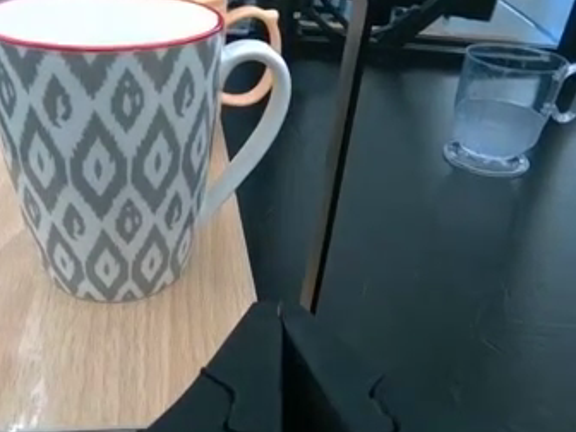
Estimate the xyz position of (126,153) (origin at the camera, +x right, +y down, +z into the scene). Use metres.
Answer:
(-0.053, -0.021, 0.179)

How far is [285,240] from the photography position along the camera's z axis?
0.354m

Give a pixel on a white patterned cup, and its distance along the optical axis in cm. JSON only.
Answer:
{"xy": [120, 144], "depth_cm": 17.6}

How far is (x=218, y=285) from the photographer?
0.780 feet

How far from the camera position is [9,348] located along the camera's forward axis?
19.5 cm

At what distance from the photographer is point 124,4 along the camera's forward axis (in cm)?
21.0

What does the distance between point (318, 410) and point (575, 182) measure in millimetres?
454

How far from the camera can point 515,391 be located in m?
0.269

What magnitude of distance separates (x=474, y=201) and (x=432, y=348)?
0.171m

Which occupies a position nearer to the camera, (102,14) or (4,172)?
(102,14)

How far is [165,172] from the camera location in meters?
0.192

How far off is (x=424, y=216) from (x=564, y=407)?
16.2 centimetres

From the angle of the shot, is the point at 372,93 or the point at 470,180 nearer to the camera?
the point at 470,180

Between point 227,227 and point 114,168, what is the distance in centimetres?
10.4

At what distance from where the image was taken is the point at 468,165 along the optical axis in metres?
0.471

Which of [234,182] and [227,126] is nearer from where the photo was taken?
[234,182]

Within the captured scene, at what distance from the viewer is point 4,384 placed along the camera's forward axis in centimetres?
18.1

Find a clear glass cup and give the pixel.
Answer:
[506,102]

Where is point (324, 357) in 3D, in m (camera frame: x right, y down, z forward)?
(0.005, 0.020, 0.080)
